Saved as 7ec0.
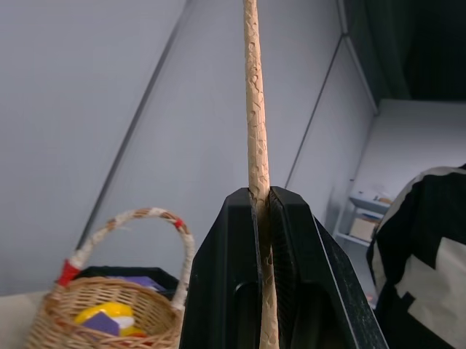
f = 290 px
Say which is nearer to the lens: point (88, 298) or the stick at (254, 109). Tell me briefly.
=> The stick at (254, 109), by the look of it.
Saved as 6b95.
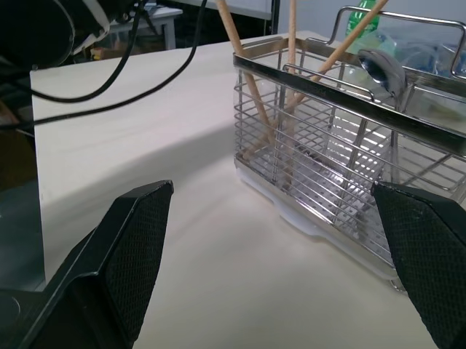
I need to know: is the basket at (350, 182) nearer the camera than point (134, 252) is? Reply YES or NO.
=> NO.
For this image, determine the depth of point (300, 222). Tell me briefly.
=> 27.6cm or so.
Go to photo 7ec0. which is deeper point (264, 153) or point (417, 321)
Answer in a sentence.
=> That's point (417, 321).
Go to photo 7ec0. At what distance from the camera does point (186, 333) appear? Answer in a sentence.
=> It's roughly 5.6cm from the lens.
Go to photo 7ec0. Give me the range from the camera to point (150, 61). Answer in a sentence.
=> It's about 94.0cm away.
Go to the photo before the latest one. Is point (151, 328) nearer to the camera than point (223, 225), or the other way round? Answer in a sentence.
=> Point (223, 225) is in front.
